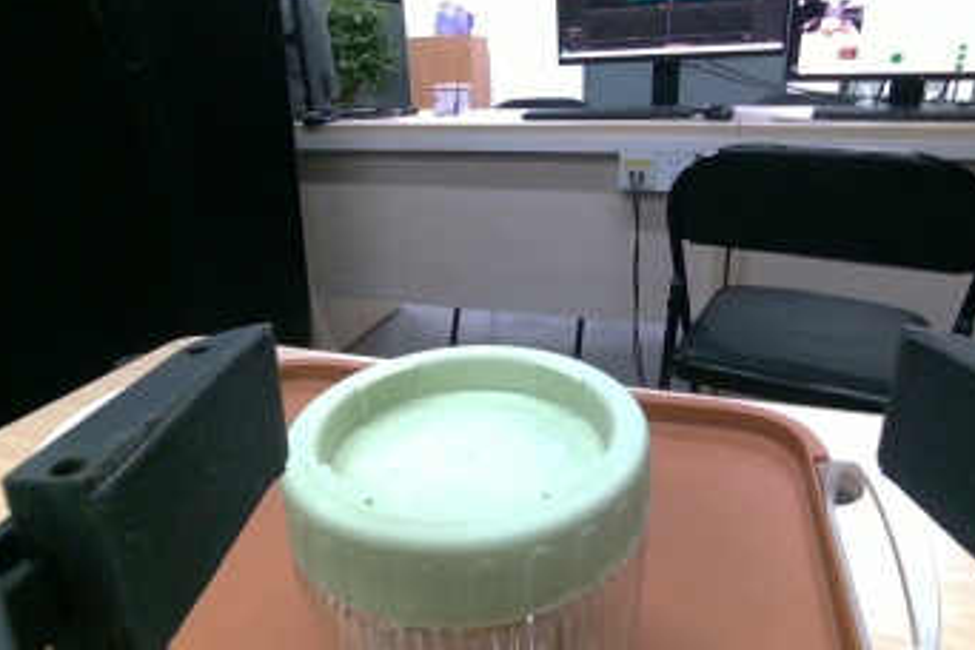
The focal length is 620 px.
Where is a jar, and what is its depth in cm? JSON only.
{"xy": [468, 477], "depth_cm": 12.8}
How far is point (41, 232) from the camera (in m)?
1.210
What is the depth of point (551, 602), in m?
0.106
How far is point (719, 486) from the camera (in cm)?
21.9
